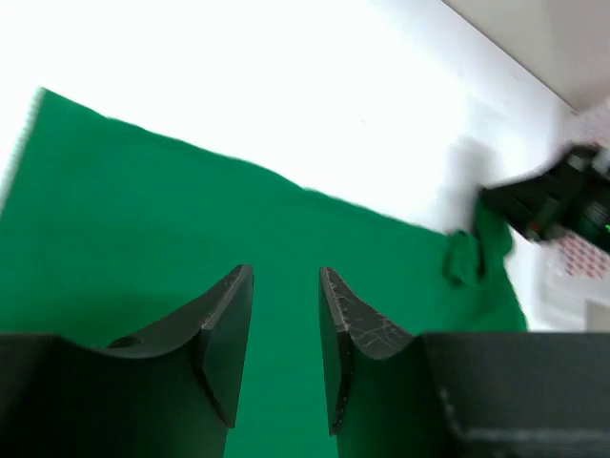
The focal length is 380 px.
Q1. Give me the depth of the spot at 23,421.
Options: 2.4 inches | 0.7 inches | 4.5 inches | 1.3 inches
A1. 1.3 inches

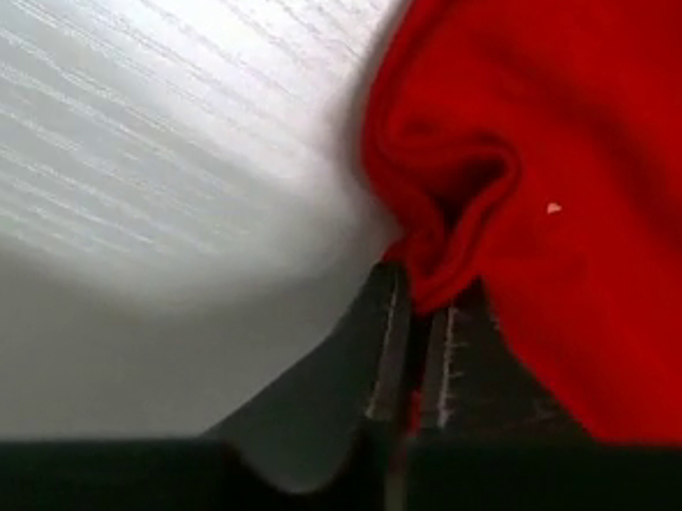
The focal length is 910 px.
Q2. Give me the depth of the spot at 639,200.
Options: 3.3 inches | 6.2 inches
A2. 6.2 inches

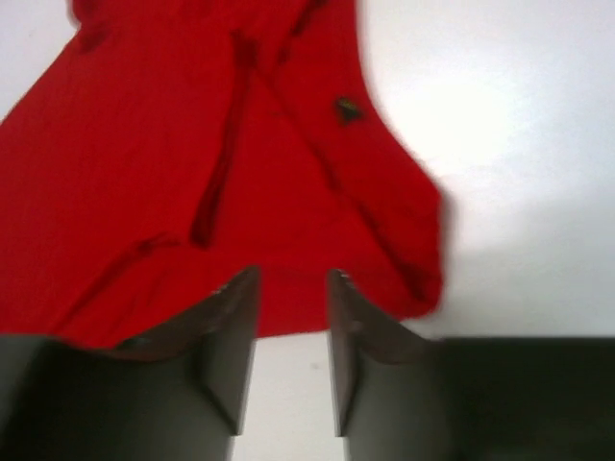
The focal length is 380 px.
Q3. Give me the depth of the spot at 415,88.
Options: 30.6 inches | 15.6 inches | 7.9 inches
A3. 7.9 inches

